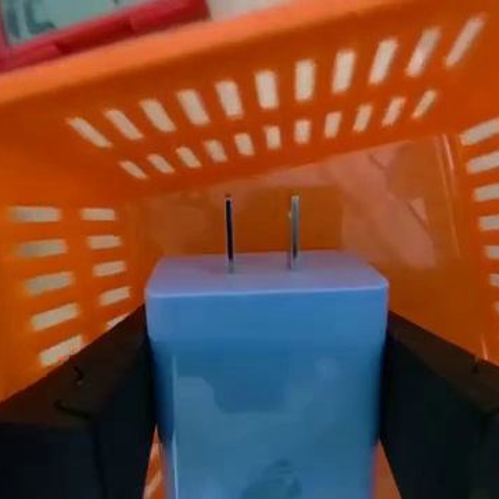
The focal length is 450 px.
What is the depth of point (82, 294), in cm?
10.8
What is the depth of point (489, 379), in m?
0.067
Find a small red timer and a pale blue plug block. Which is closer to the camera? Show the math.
Small red timer: pixel (25, 32), depth ~ 12.4 cm
Pale blue plug block: pixel (266, 331), depth ~ 7.8 cm
Compare the depths: 7.8 < 12.4
Answer: pale blue plug block
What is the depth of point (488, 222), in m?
0.117
